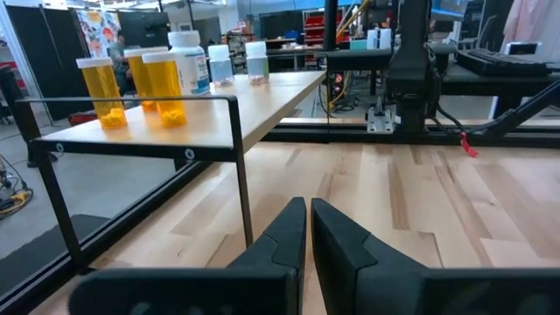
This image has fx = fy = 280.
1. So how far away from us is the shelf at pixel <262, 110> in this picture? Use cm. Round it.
approximately 29 centimetres
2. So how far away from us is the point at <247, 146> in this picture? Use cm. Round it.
approximately 21 centimetres
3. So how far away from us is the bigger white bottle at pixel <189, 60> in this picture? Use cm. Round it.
approximately 37 centimetres
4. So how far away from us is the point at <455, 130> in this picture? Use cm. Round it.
approximately 54 centimetres
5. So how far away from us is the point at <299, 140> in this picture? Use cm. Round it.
approximately 61 centimetres
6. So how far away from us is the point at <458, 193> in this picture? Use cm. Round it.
approximately 38 centimetres
